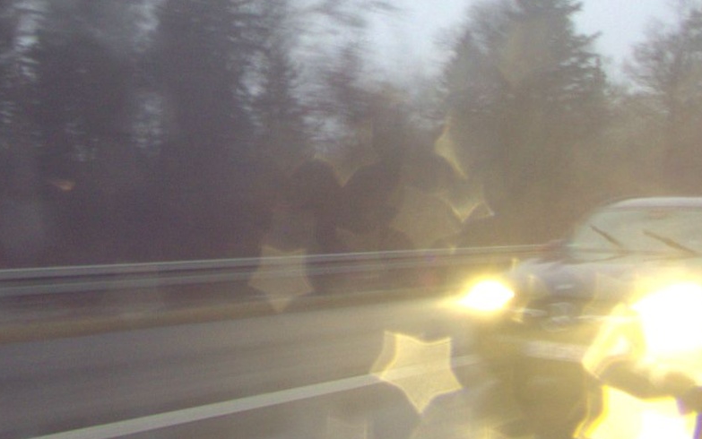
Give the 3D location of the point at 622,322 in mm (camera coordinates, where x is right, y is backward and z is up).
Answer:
(1949, -7119, -730)

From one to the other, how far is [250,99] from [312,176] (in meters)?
15.7

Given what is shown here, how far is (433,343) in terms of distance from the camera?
10012mm

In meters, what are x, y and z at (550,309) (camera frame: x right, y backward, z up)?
(1.53, -7.49, -0.68)

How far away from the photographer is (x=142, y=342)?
9496 millimetres

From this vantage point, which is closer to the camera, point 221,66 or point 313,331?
point 313,331

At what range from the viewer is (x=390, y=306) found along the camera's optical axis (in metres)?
13.7

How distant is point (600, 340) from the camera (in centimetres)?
711

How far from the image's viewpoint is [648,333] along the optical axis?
688 cm

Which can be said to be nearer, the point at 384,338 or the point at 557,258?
the point at 557,258

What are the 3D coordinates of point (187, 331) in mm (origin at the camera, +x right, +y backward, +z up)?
(-1915, -10301, -1277)

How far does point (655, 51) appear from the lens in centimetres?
6364

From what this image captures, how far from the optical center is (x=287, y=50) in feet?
136

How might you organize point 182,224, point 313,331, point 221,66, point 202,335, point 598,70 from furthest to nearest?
point 221,66, point 598,70, point 182,224, point 313,331, point 202,335

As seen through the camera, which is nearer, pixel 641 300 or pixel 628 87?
pixel 641 300

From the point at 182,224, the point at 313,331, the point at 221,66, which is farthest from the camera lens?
the point at 221,66

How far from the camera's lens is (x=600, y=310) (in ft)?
23.4

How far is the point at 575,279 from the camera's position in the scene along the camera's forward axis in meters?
7.30

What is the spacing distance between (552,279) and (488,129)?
2336cm

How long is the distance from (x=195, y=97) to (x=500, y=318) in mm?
33704

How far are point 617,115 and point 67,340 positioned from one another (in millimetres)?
25651

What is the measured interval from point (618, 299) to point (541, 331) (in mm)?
620

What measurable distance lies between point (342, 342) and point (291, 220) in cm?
1290
